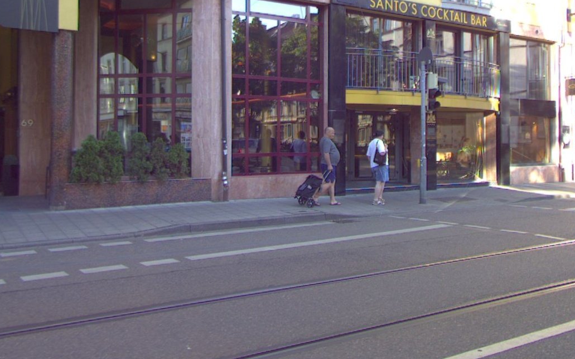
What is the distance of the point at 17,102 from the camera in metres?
13.7

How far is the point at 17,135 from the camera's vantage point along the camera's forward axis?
13744 mm

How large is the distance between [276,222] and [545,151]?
14126 millimetres

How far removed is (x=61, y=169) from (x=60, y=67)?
1982 millimetres

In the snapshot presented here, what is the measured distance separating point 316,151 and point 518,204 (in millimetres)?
4836

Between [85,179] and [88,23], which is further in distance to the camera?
[88,23]

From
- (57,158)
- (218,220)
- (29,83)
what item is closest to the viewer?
(218,220)

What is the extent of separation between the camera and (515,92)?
1955 centimetres

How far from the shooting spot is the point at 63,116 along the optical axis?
429 inches

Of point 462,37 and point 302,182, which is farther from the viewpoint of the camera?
point 462,37

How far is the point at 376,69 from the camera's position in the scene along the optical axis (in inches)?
605

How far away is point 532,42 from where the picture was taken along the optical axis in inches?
786

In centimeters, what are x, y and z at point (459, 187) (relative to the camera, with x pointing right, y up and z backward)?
(500, -19, -1626)

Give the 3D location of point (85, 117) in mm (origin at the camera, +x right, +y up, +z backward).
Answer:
(-4889, 1435, -13053)

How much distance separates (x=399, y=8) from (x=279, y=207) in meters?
7.69

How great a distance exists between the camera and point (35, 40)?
45.2ft

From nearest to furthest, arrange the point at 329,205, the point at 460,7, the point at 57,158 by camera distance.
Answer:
1. the point at 57,158
2. the point at 329,205
3. the point at 460,7

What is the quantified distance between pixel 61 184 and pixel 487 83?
44.8 feet

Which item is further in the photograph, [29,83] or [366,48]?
[366,48]

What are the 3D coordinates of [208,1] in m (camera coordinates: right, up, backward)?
(-1.84, 3.99, -12.45)

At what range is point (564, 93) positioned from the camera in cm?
2059

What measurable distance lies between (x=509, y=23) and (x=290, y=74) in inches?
355

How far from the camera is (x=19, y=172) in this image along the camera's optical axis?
13.9 meters
